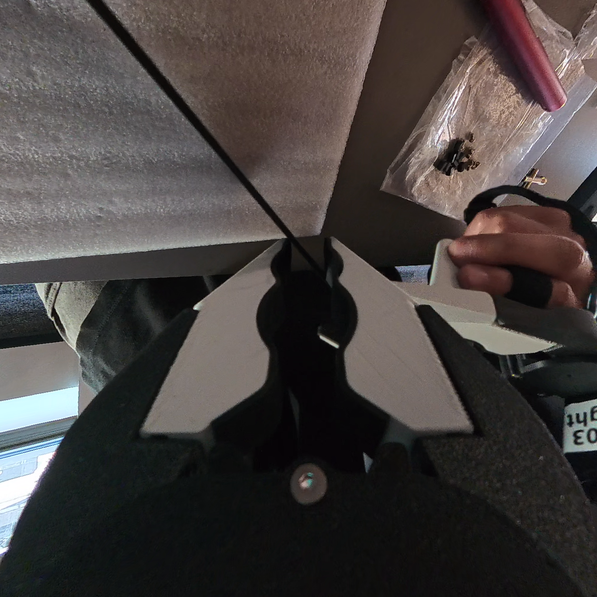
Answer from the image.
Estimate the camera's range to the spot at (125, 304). 32.9 cm.
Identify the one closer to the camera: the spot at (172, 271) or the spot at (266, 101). The spot at (266, 101).
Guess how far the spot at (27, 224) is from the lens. 19.5 cm.
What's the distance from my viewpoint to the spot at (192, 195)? 22.2 cm.
